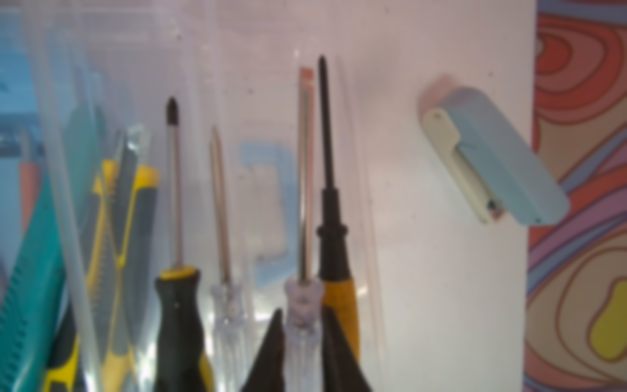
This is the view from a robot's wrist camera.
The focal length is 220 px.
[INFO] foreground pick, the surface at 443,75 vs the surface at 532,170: the surface at 532,170
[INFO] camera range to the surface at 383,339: 24.9cm
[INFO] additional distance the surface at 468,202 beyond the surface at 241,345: 15.6cm
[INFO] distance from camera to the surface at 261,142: 22.2cm
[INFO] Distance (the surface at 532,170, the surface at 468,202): 6.8cm
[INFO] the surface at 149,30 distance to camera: 20.3cm
